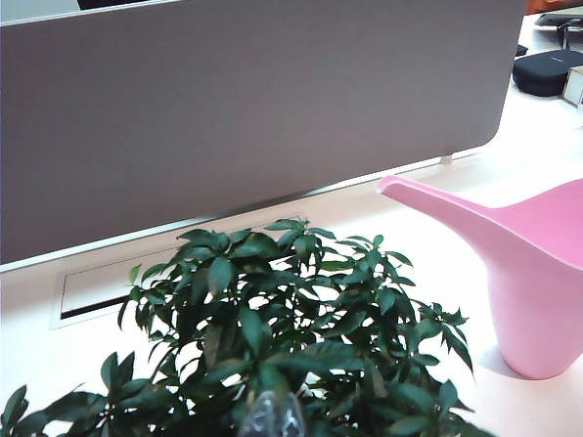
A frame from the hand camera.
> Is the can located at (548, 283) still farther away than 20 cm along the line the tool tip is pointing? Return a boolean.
True
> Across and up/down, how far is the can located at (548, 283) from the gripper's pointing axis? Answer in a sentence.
It's 20.9 cm to the right and 15.1 cm down in the gripper's frame.
